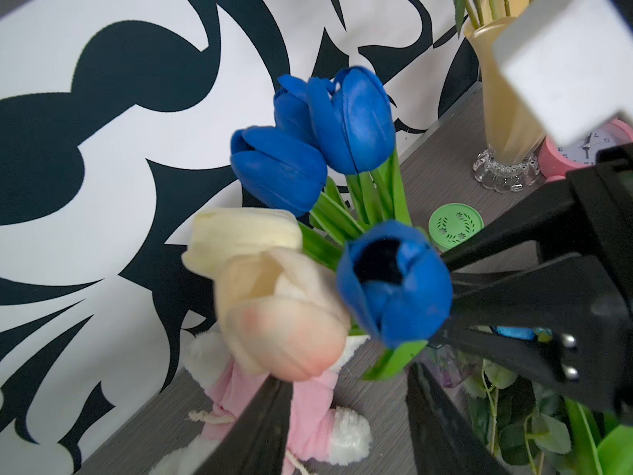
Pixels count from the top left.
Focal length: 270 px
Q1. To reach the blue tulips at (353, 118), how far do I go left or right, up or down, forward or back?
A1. 4 mm to the right, then 76 mm up, then 59 mm forward

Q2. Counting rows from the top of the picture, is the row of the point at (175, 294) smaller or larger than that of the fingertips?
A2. smaller

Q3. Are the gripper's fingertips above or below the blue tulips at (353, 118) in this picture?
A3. below

